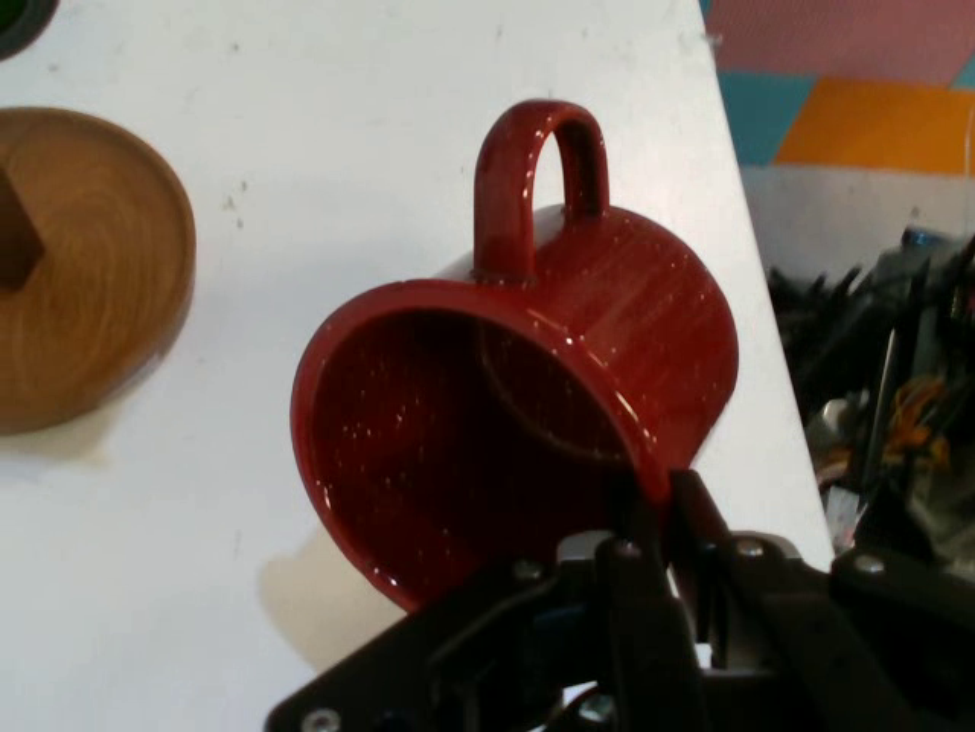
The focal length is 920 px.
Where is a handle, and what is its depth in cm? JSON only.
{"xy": [515, 138], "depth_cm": 17.8}
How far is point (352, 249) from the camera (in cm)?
40.3
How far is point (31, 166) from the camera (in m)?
0.385
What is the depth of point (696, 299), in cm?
21.1
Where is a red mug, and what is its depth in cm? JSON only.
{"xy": [473, 403], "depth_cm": 25.8}
